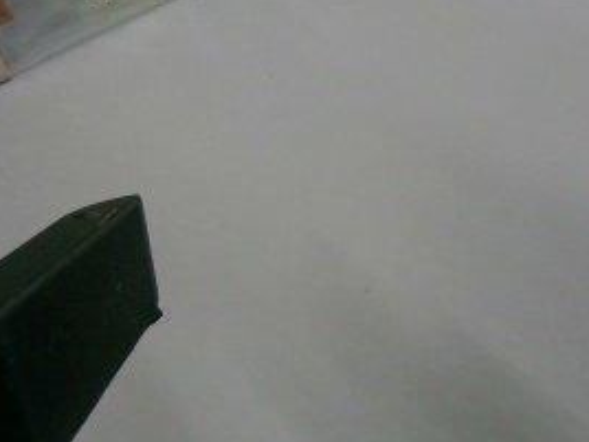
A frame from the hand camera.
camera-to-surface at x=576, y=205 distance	15.8 centimeters.
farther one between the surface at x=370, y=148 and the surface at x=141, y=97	The surface at x=141, y=97.
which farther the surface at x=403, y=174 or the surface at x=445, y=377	The surface at x=403, y=174.
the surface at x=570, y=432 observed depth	11.7 centimeters.
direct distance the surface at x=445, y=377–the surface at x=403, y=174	8.2 centimeters.
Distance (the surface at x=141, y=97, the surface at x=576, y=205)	21.3 centimeters.
